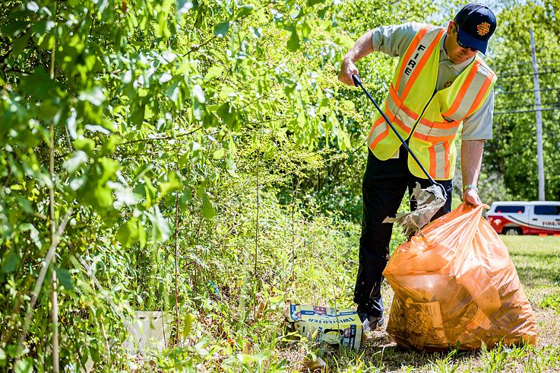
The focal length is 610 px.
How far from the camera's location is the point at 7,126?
4.51ft

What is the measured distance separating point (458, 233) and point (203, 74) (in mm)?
1578

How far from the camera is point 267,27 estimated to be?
329cm

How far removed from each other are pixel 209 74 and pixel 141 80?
0.30 metres

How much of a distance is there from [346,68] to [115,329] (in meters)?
1.96

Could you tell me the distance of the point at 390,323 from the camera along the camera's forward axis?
3446mm

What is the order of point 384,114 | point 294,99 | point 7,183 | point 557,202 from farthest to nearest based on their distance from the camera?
point 557,202 > point 384,114 > point 294,99 > point 7,183

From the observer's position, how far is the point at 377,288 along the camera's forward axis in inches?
148

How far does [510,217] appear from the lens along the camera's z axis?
25.5 metres

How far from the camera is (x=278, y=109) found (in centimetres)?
268

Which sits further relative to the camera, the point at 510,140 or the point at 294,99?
the point at 510,140

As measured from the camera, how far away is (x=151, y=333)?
263 centimetres

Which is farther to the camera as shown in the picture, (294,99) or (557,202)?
(557,202)

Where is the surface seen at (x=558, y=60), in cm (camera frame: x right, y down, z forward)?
(1418, -639, 3183)

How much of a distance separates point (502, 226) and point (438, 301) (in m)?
24.0

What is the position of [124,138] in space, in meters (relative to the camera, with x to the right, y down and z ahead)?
(-0.54, -0.17, 2.11)

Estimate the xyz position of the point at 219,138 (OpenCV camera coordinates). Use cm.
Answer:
(-24, -19, 244)

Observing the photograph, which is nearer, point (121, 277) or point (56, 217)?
point (56, 217)

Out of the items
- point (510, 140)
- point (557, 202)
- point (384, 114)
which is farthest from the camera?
point (510, 140)

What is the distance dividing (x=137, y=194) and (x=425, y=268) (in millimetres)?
1912

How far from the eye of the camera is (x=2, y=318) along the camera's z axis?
1877 millimetres

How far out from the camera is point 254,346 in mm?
2976

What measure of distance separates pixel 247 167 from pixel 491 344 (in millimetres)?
1723
